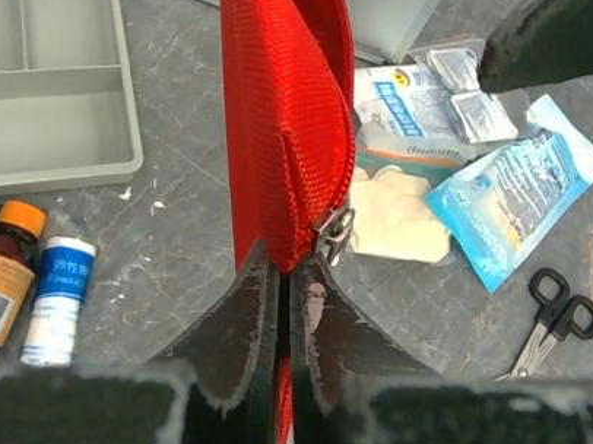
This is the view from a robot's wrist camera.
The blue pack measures 8.5cm across.
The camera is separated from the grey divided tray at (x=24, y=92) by 47.1cm.
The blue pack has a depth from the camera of 51.1cm.
